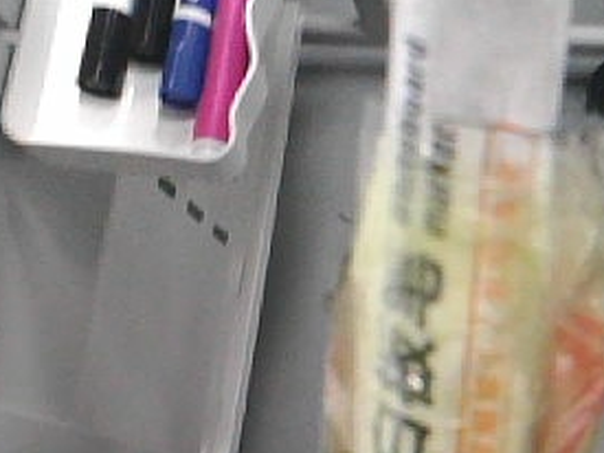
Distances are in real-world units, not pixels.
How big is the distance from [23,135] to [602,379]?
12.63 inches

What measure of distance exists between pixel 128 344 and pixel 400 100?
434 mm

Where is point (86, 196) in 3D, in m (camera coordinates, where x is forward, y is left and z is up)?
(0.467, 0.089, 0.012)

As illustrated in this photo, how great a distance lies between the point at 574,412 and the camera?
10.2 cm

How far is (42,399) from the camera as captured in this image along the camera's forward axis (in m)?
0.431

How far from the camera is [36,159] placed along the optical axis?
0.426 m

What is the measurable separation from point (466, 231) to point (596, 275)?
1.9cm

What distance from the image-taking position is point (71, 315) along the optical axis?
456 millimetres

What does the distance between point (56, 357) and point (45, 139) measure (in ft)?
0.316

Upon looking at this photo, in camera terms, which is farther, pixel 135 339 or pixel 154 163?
pixel 135 339

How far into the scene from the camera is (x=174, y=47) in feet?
1.341

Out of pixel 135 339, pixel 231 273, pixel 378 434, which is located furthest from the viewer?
pixel 231 273

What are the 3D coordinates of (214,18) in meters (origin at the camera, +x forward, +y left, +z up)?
(0.412, 0.032, 0.076)

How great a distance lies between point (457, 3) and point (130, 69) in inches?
13.64

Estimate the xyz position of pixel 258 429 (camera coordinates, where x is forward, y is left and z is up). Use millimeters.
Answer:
(1056, 43, -198)

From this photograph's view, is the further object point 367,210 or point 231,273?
point 231,273

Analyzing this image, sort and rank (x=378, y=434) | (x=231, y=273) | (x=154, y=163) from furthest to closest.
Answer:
1. (x=231, y=273)
2. (x=154, y=163)
3. (x=378, y=434)

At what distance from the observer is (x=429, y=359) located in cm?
9.0

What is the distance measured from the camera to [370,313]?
93mm

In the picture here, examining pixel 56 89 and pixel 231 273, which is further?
pixel 231 273

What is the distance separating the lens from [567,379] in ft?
0.324

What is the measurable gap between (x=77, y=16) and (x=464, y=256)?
13.80 inches

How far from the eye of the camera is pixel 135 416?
20.43 inches
